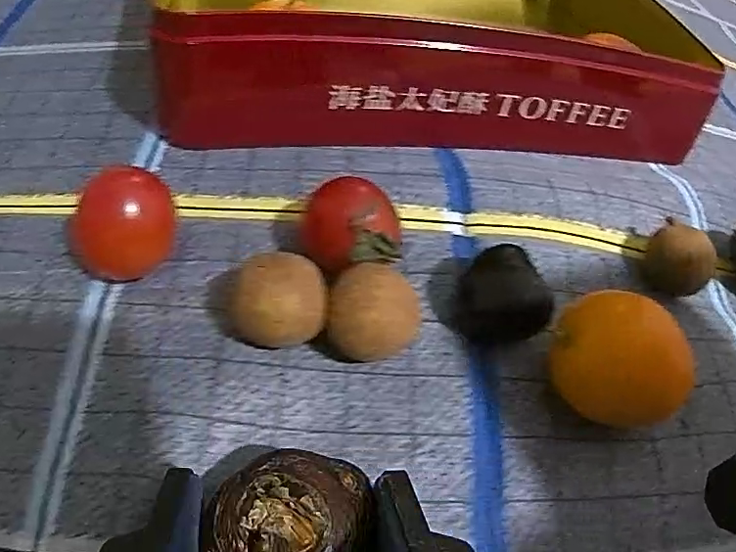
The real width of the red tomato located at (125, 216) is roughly 0.027m.
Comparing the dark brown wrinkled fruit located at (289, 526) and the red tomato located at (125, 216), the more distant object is the red tomato.
